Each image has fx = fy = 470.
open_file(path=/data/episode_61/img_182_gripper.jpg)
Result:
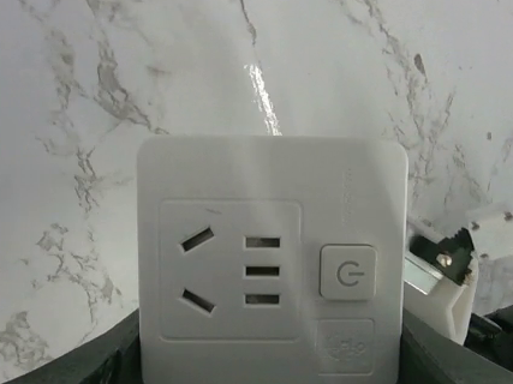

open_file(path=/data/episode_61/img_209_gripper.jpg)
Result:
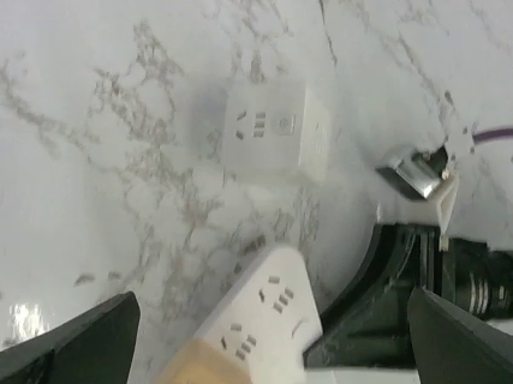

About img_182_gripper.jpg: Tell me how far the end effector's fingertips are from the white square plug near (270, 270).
~46 millimeters
